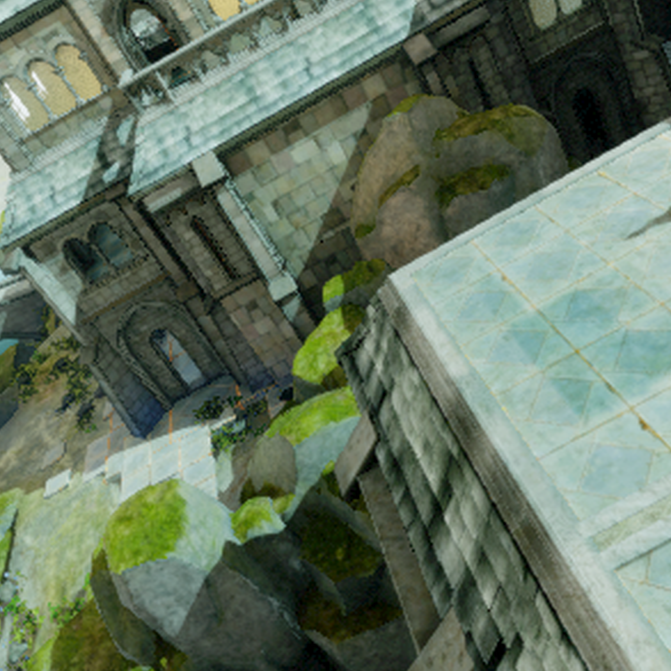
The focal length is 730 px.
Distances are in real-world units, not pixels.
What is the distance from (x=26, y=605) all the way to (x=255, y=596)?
1269 centimetres

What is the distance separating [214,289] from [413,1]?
10.7 metres

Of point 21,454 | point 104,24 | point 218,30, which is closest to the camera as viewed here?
point 218,30

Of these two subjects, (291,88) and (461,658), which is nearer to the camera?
(461,658)

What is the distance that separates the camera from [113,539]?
50.6ft

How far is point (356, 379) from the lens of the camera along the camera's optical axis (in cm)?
1153

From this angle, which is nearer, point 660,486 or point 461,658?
point 660,486

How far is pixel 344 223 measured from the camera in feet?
75.1

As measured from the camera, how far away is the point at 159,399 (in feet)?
89.7

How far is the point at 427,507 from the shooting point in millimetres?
8715

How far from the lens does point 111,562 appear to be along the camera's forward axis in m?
15.1

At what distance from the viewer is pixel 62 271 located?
24.1 metres

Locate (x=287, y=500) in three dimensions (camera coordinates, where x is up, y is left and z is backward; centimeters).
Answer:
(-349, 106, -1652)

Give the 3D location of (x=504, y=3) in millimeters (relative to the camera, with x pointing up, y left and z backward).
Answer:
(10629, -5388, -22286)

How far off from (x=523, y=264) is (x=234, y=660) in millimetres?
11200

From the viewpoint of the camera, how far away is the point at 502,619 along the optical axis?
7.03m

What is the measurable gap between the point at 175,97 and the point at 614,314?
16.5m

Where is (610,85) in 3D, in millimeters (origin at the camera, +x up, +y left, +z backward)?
(8875, -9664, -25032)

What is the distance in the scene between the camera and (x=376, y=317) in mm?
10913

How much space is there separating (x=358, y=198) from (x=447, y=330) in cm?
1248

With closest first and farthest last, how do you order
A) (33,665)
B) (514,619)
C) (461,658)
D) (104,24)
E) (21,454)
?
1. (514,619)
2. (461,658)
3. (33,665)
4. (104,24)
5. (21,454)

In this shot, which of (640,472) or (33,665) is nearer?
(640,472)

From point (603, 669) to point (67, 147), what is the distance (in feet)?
72.1
